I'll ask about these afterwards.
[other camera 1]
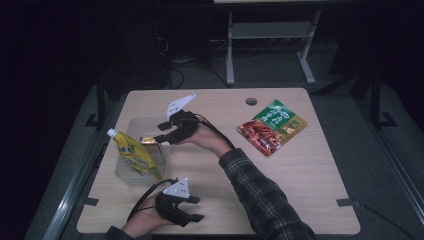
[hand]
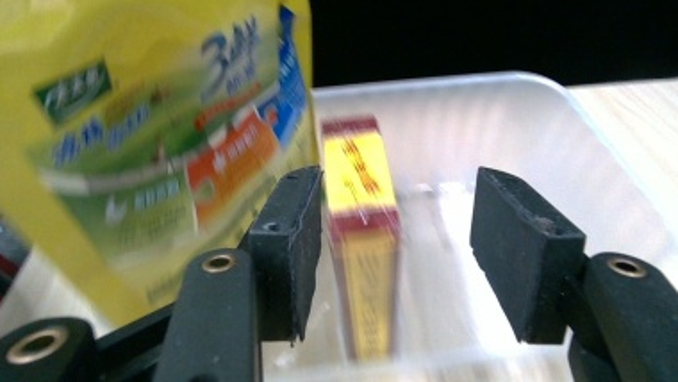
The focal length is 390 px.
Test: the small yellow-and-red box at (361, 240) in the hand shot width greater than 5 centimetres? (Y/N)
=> N
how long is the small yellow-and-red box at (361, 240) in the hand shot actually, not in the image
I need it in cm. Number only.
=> 11.2
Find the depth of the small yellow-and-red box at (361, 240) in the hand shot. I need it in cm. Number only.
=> 12.8
